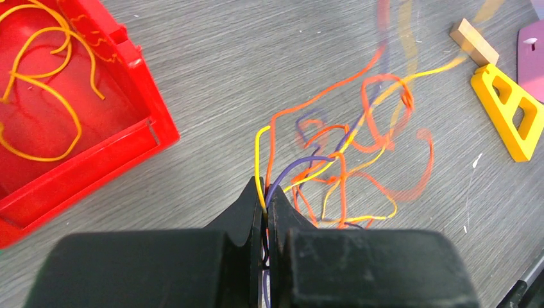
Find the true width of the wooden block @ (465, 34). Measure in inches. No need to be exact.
~1 inch
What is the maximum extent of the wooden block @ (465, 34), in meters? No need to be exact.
~0.07 meters
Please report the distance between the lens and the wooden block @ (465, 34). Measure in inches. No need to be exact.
~14 inches
